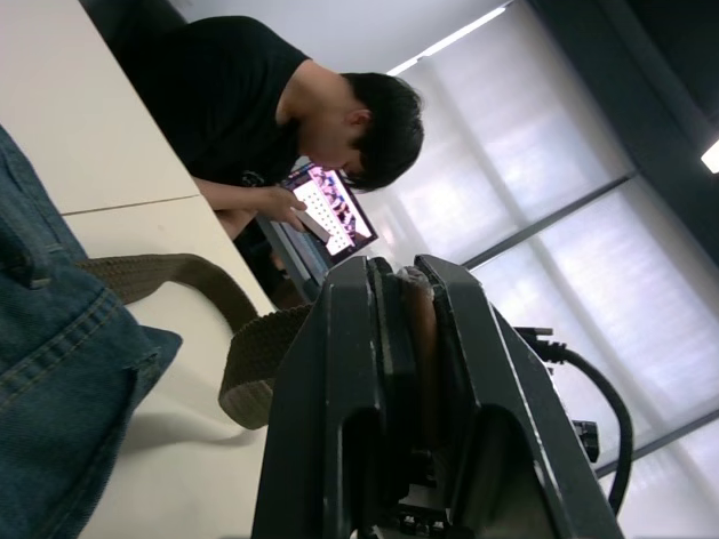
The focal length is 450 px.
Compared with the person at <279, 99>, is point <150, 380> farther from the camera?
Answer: No.
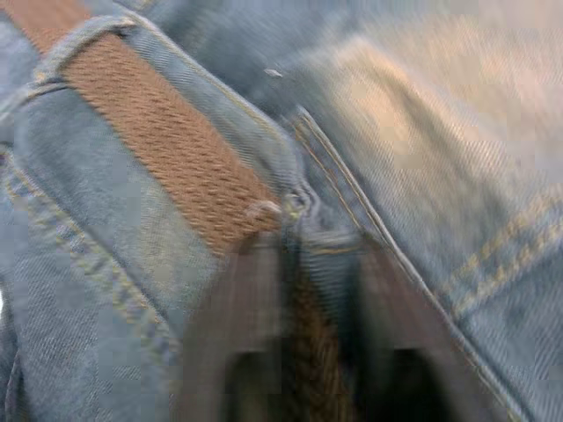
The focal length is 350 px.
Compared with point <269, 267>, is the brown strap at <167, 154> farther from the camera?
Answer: Yes.
